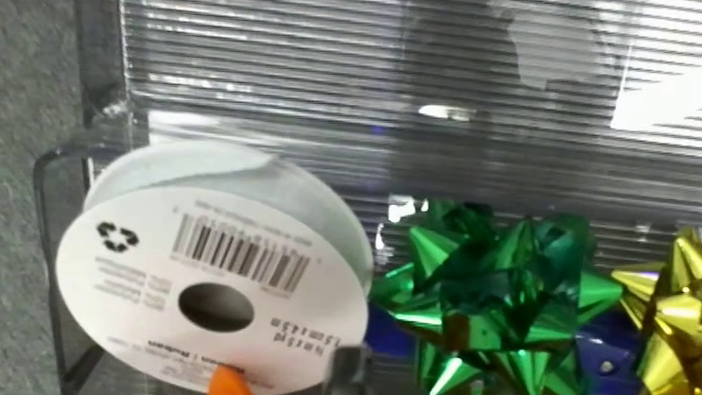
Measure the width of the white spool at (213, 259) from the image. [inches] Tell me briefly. Around 2.9 inches across.
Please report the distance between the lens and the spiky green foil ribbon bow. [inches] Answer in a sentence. The spiky green foil ribbon bow sits about 7.2 inches away.
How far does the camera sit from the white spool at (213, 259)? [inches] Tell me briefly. Depth: 6.7 inches.
